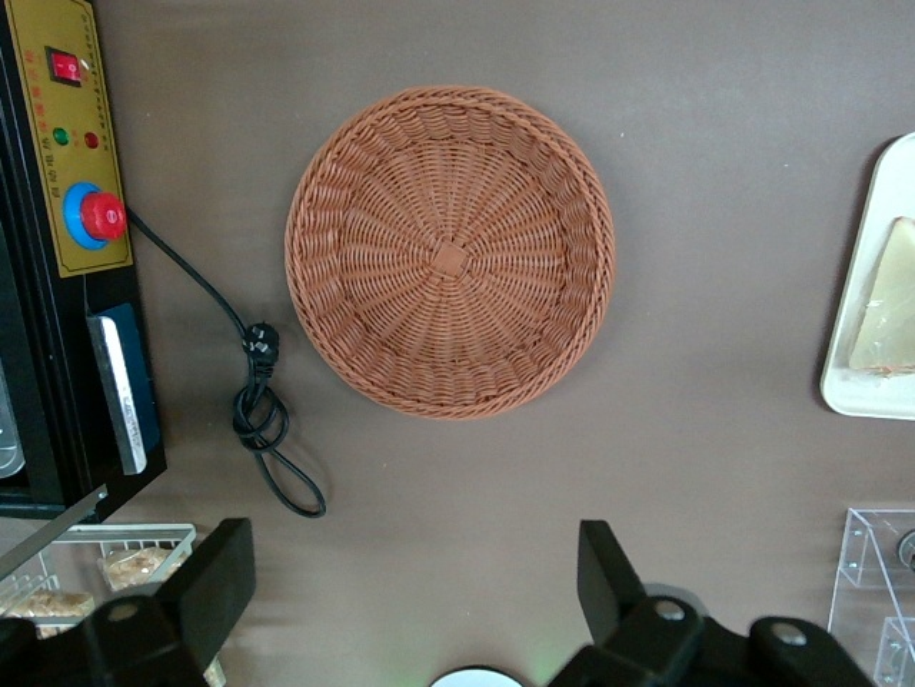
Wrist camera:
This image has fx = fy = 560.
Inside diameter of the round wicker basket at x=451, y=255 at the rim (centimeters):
27.3
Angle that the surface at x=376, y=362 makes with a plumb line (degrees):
38
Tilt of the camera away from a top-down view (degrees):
15
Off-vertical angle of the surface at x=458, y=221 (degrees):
85
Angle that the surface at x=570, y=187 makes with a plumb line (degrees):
26
